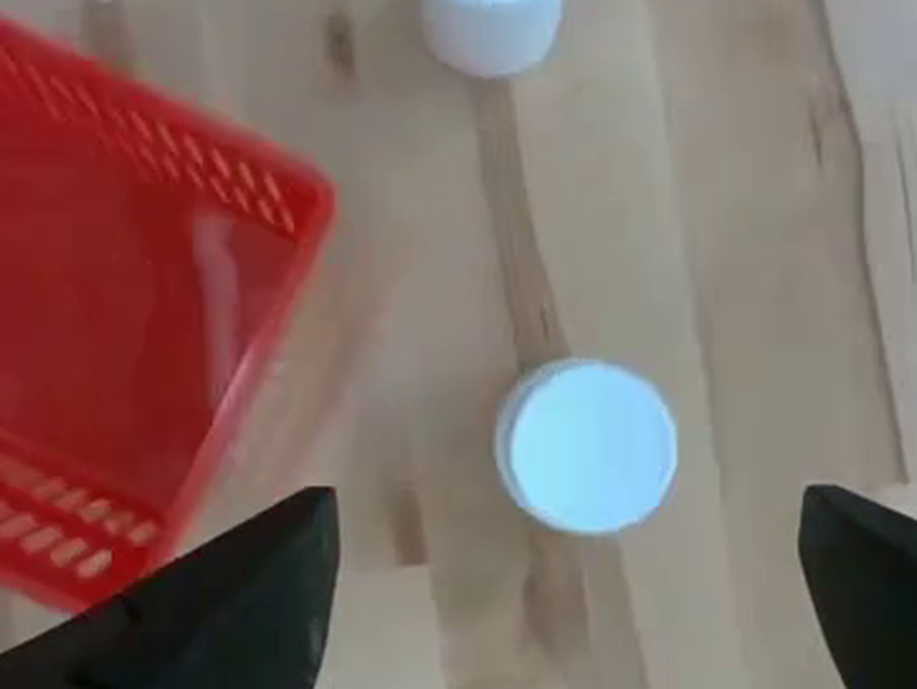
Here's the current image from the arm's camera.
The camera is separated from the bottle at 588,447 by 17 centimeters.
